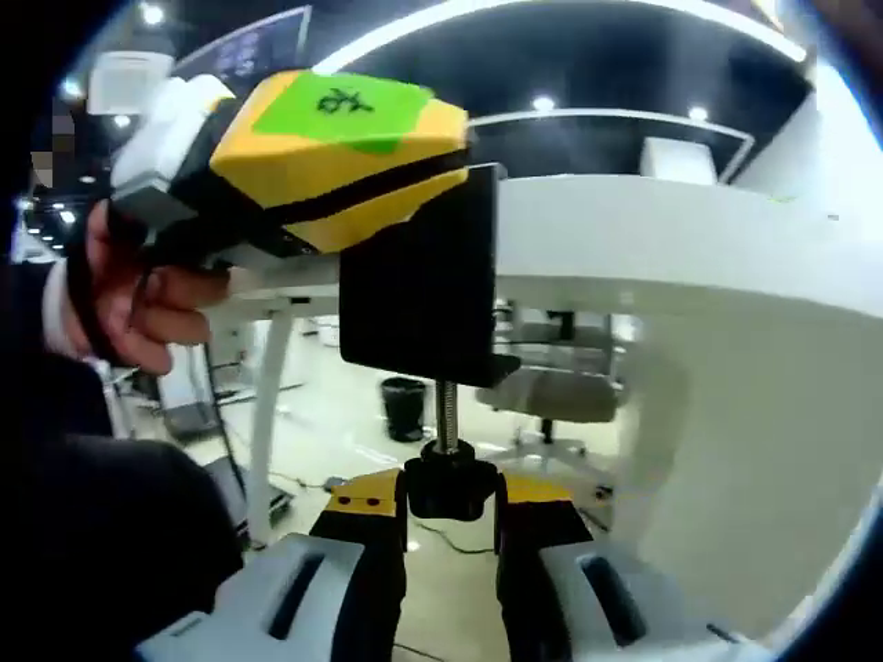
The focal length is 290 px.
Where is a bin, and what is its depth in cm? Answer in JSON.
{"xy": [404, 407], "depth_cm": 135.5}
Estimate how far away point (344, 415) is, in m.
1.65
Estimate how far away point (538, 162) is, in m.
3.39
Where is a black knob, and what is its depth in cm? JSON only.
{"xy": [449, 483], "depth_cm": 9.3}
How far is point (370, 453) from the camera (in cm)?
124.9
